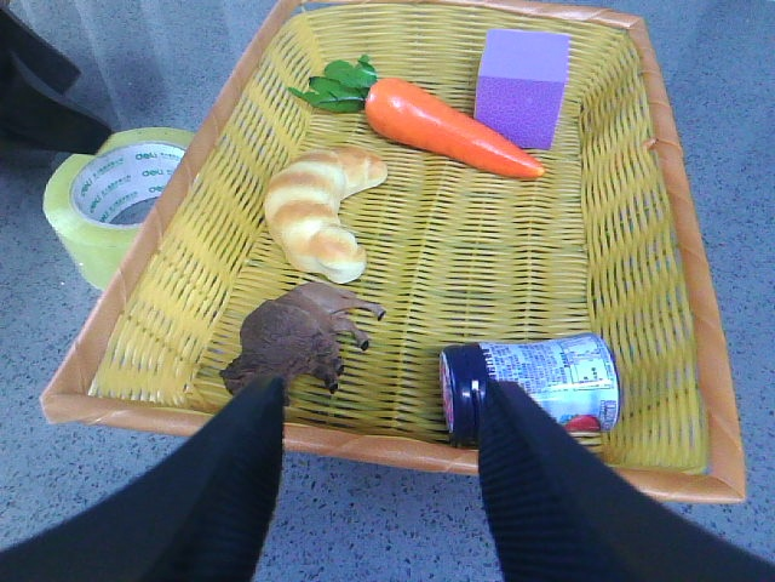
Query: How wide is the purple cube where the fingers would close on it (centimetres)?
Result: 5.8 centimeters
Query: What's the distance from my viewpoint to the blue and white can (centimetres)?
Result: 28.0 centimeters
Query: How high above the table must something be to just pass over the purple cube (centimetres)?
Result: 6.8 centimeters
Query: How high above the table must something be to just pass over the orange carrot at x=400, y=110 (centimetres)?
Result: 4.5 centimeters
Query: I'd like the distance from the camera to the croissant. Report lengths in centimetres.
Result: 36.6 centimeters
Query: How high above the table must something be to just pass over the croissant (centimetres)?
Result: 4.8 centimeters
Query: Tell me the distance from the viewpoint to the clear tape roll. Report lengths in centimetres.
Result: 39.5 centimeters
